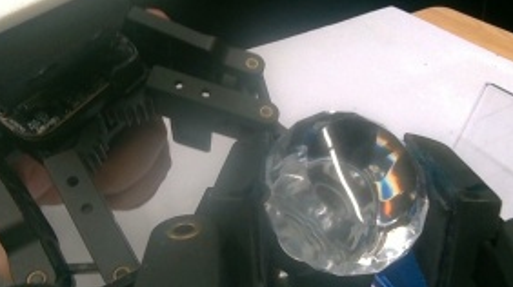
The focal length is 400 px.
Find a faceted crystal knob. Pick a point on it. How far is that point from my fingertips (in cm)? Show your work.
Where the fingertips would meet: pixel (336, 179), depth: about 11.2 cm
Faceted crystal knob: pixel (346, 202), depth: about 8.5 cm
Forward = object depth - fingertip depth = 8.5 - 11.2 = -2.7 cm
Right of the fingertips: about 0.0 cm
Down from the fingertips: about 0.3 cm
Distance = sqrt(forward^2 + right^2 + down^2) = sqrt((-2.7)^2 + 0.0^2 + 0.3^2) = 2.7 cm
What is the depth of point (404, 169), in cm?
8.9
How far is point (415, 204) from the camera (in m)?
0.086
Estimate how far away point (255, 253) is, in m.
0.080
